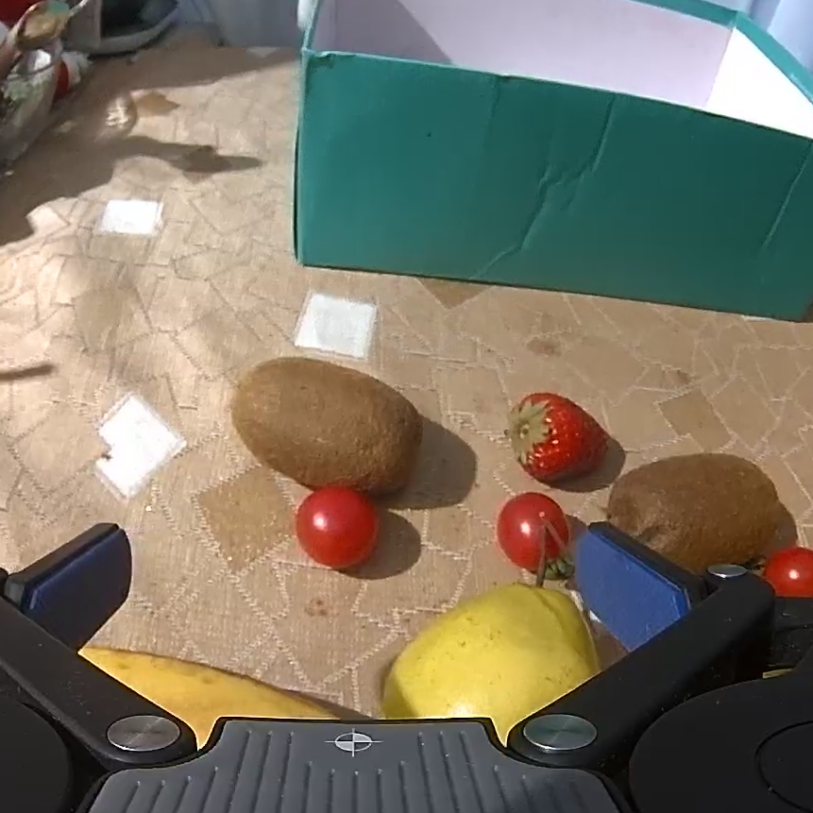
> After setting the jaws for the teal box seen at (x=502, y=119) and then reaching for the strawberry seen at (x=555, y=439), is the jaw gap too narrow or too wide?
too wide
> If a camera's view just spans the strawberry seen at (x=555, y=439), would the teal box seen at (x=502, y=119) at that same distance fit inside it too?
no
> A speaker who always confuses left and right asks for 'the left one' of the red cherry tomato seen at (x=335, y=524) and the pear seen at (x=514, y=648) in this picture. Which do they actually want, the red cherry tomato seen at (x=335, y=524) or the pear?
the pear
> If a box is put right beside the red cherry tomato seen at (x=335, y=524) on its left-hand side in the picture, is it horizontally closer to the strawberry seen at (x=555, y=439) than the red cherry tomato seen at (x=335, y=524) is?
no
